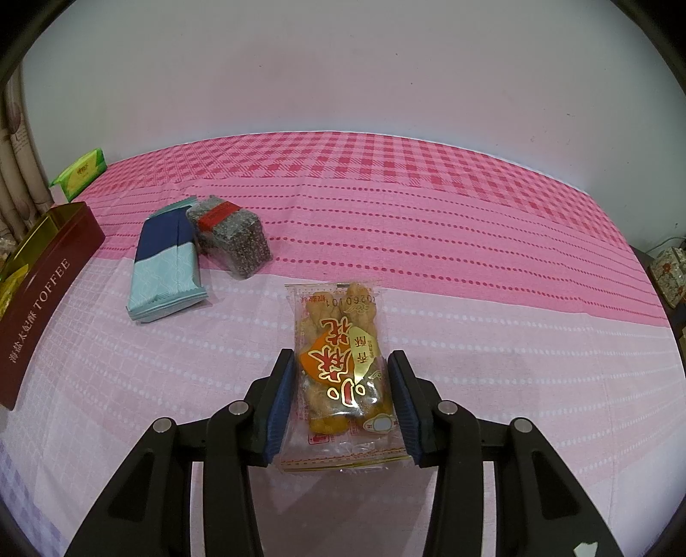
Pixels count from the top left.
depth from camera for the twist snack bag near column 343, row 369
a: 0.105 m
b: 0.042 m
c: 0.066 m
a
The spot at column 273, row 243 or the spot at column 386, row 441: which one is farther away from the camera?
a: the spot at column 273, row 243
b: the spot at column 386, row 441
a
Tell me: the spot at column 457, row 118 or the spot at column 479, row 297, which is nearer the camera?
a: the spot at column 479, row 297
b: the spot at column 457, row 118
a
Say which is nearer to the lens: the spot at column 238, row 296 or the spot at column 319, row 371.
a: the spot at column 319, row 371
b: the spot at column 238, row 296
a
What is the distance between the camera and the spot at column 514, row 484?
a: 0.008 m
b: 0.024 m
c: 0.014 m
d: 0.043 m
d
